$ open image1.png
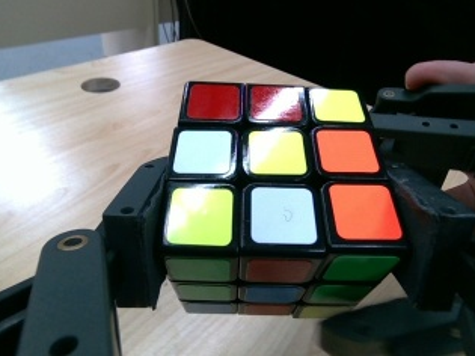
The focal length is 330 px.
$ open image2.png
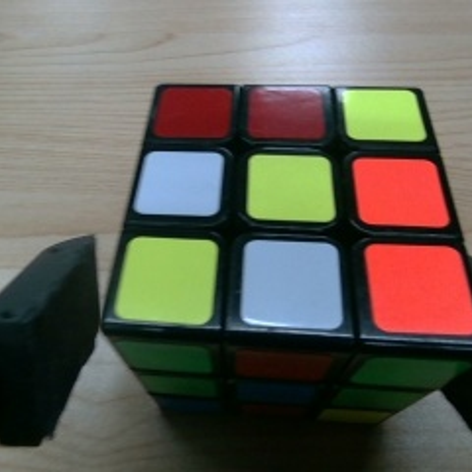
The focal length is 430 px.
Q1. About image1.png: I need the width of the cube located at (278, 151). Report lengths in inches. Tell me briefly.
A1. About 2.1 in, judging by the image.

